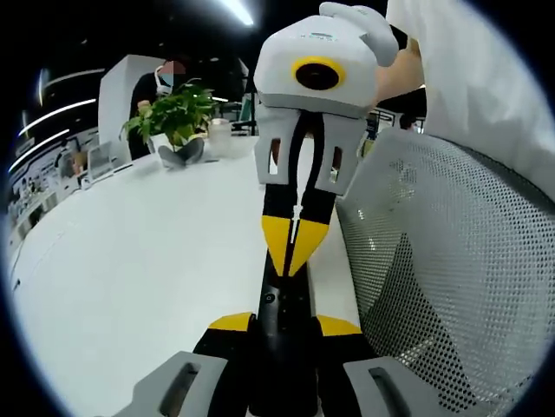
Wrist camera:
**Question:** Please report the distance between the lens and the white table near (x=148, y=261). Report lengths in cm. Digits only.
**Answer:** 16.3

**Question:** Figure out whether the green potted plant near (x=173, y=118) or the remote control near (x=282, y=303) is nearer the camera.
**Answer:** remote control

**Question:** How far from the remote control near (x=282, y=303) is the white table near (x=148, y=261) (cm)? Digits only.
**Answer:** 16.2

**Question:** Estimate the distance from the camera to the spot at pixel (x=414, y=317). Report lengths in cm. Digits only.
**Answer:** 11.1

**Question:** How far is the spot at pixel (x=281, y=231) from where the picture was taken (cm)? Digits only.
**Answer:** 12.5

**Question:** What distance is there between the green potted plant near (x=173, y=118) and the spot at pixel (x=270, y=222) (cm)? Digits only.
**Answer:** 61.0

**Question:** Tell me the distance between the camera and the spot at pixel (x=270, y=222). Report lengths in cm. Digits only.
**Answer:** 12.4

**Question:** please estimate depth for the spot at pixel (x=232, y=274)
Report lengths in cm. Digits only.
**Answer:** 16.4

